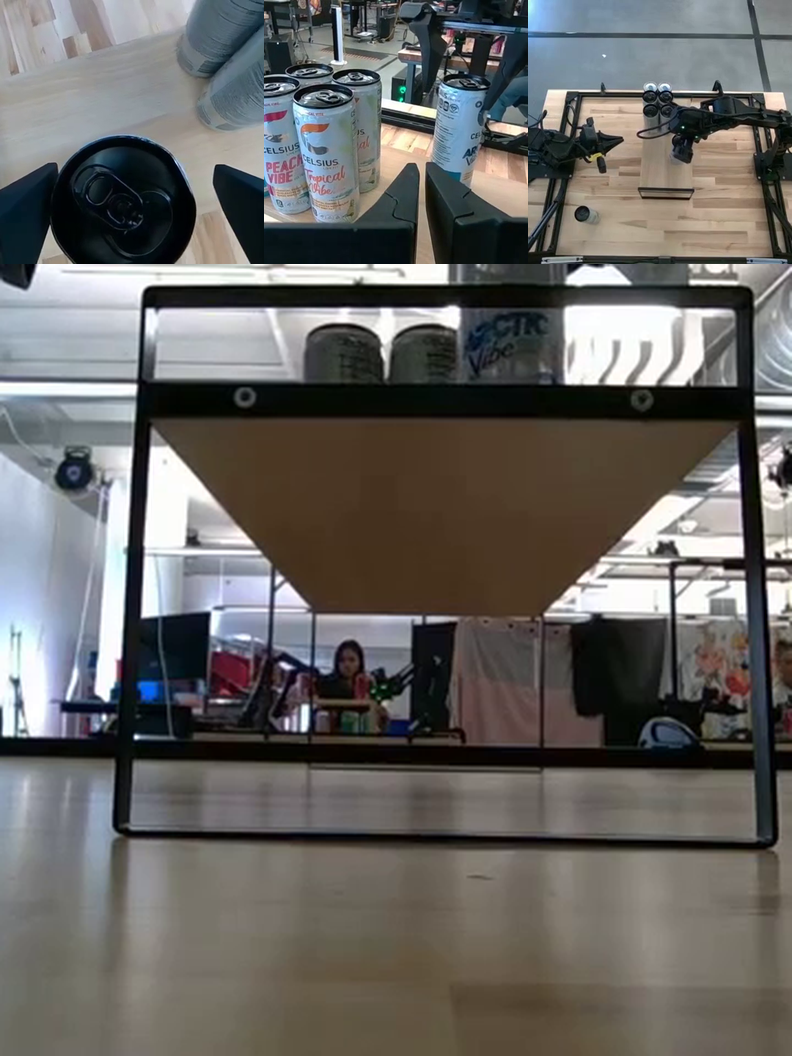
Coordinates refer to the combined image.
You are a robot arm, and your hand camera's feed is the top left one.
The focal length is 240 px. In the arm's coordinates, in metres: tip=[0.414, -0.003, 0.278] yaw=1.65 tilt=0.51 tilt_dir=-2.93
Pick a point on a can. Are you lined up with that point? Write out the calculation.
Can: pixel (124, 199)
Where the gripper would land: (143, 172)
Error right in the picture ≈ -0.007 m
Error up in the picture ≈ -0.009 m
Picture right, in the arm's axes = (cos(yaw), sin(yaw)) = (cos(1.65), sin(1.65)) = (-0.079, 0.997)
Picture up, in the arm's axes = (-sin(yaw), cos(yaw)) = (-0.997, -0.079)
Move = error right × picture right + error up × picture up = -0.007 × (-0.079, 0.997) + (-0.009) × (-0.997, -0.079) = (0.010, -0.006) m
New position = tip + move = (0.414, -0.003) + (0.010, -0.006) = (0.424, -0.009) m
Distance to move = √(0.010² + (-0.006)²) = 0.012 m
Lined up (within 0.02 m)? 0.012 < 0.02, so yes
